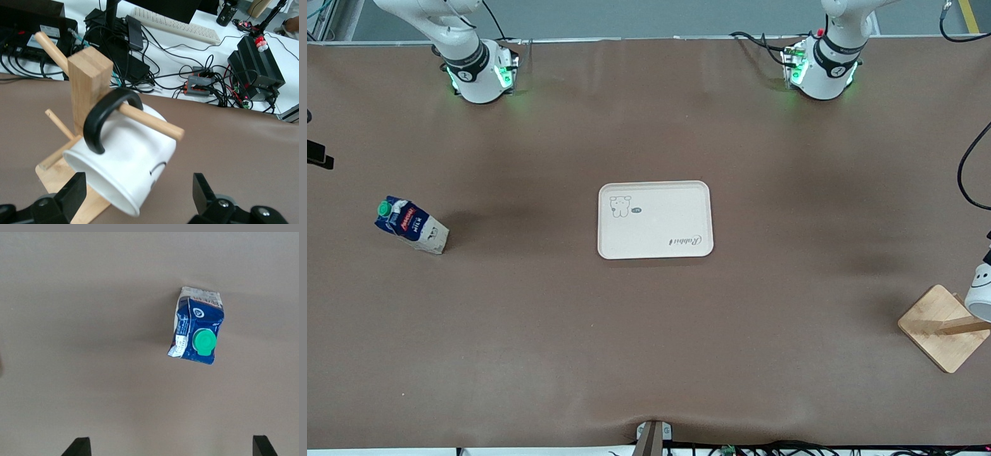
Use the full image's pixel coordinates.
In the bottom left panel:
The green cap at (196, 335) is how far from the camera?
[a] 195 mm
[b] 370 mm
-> b
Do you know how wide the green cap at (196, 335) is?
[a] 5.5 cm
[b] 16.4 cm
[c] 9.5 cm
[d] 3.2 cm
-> d
